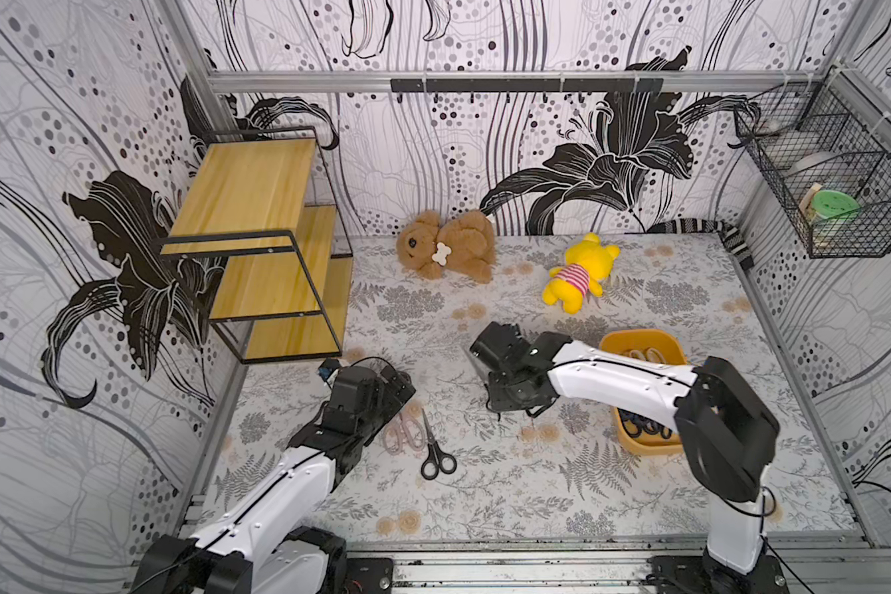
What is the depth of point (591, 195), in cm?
118.2
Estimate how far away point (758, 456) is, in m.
0.503
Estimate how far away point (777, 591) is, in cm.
74.0
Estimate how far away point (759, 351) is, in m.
1.023
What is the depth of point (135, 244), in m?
0.775
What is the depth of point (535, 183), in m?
1.158
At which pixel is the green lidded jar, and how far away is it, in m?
(828, 203), 0.812 m
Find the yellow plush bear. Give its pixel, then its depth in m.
(589, 264), 1.093 m
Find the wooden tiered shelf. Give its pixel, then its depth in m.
(267, 205), 0.808 m
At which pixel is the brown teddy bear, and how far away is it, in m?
(464, 248), 1.080 m
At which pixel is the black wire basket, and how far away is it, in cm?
(851, 185), 82.8 cm
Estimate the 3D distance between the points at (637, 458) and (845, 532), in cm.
34.4
